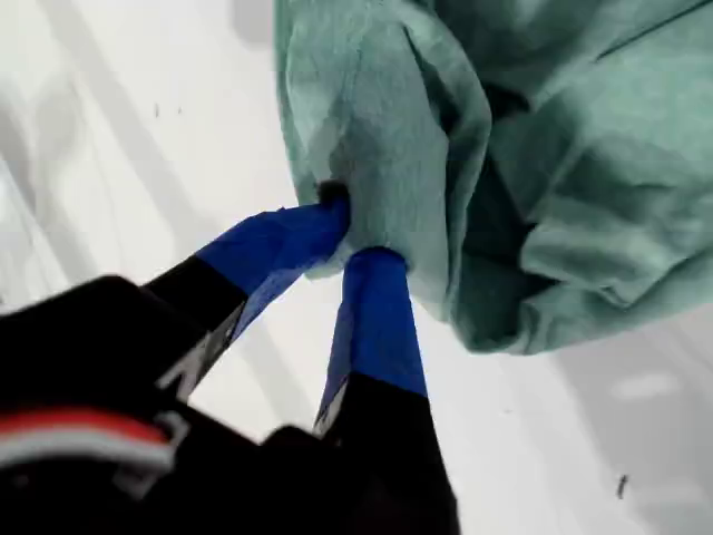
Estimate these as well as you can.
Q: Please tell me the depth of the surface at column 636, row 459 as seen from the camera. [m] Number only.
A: 0.236
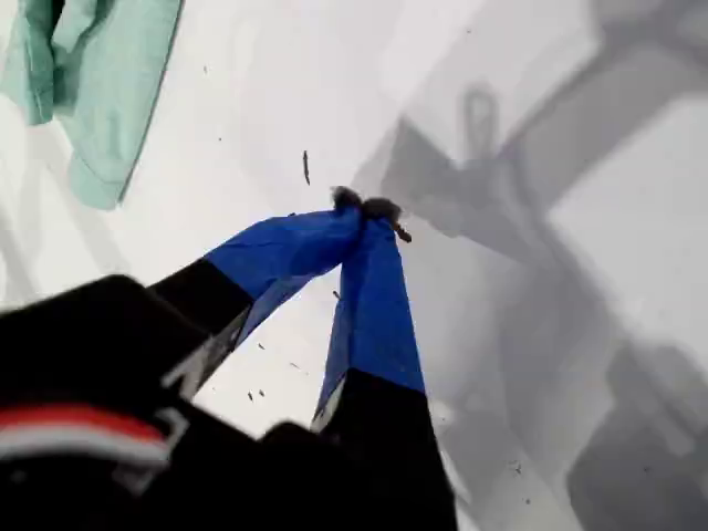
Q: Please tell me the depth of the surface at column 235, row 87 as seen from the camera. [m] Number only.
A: 0.202
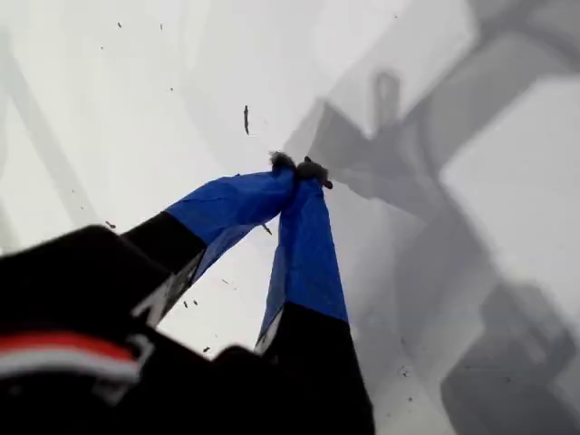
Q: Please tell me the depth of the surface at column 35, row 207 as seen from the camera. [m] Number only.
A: 0.360
